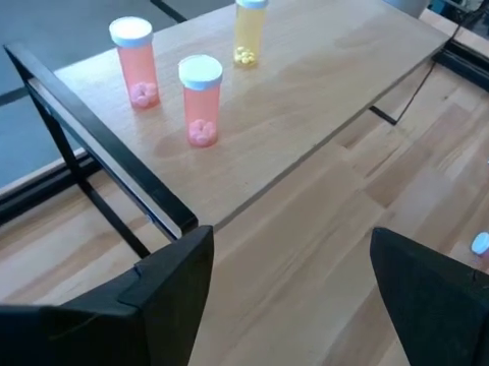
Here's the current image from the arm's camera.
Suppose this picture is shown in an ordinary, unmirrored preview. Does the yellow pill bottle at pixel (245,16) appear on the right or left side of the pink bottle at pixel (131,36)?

right

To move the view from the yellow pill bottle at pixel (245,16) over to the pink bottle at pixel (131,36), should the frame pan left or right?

left

